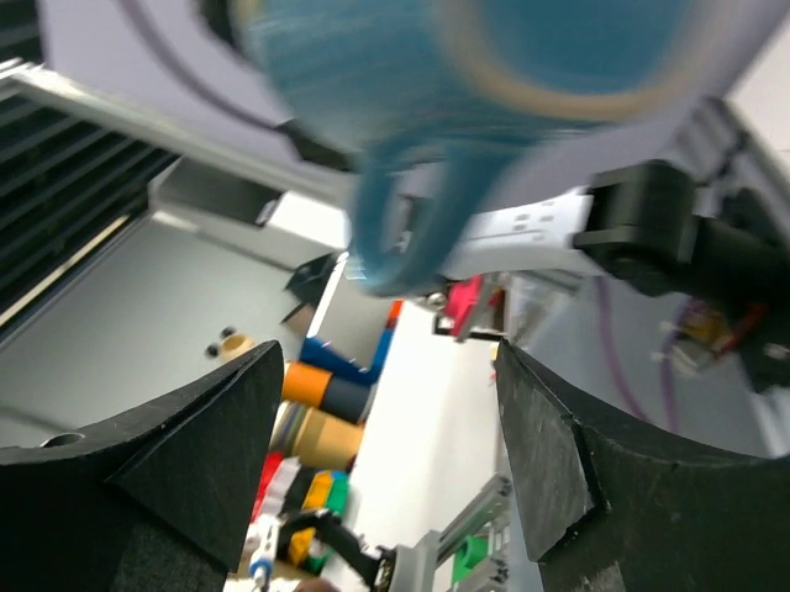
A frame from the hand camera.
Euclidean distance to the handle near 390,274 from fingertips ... 3.4cm.
